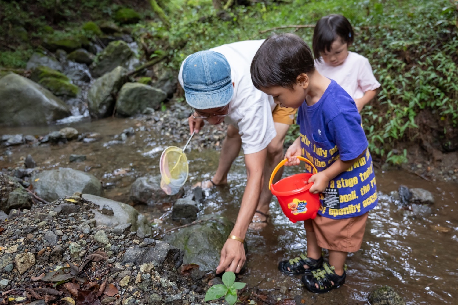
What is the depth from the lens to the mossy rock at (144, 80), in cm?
751.6
